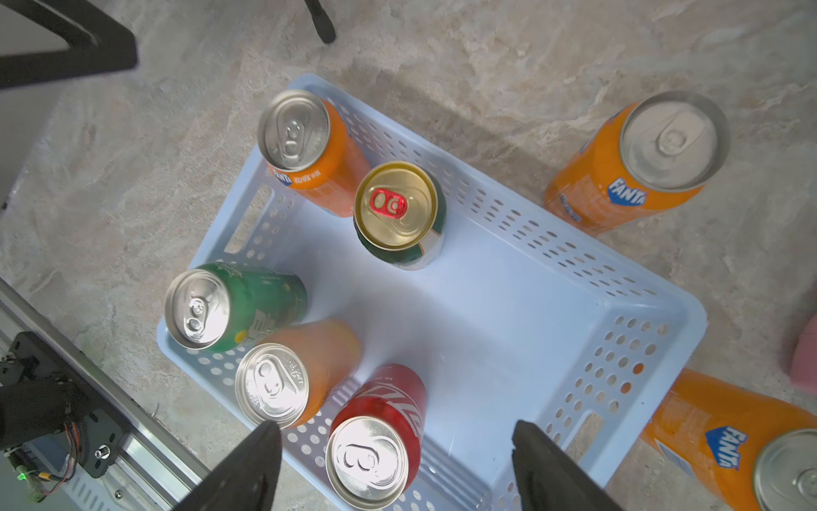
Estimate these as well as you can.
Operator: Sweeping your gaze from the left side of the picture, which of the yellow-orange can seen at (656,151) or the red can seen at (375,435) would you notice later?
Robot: the yellow-orange can
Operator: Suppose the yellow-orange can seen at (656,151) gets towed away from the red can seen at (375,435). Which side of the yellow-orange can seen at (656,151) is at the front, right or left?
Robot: right
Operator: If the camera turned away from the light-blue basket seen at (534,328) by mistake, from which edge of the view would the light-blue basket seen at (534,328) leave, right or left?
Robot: right
